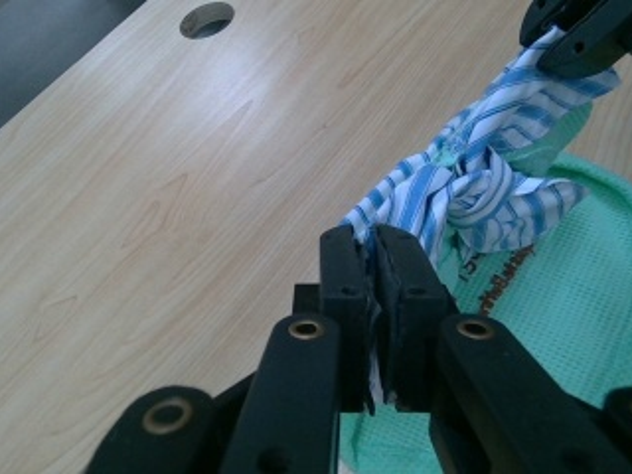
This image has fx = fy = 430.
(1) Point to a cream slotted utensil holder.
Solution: I can't spot any cream slotted utensil holder.
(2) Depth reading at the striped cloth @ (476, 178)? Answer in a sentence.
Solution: The striped cloth @ (476, 178) appears at a camera distance of 11.4 cm.
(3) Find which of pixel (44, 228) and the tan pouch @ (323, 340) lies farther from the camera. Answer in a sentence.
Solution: I don't see any tan pouch in this image.
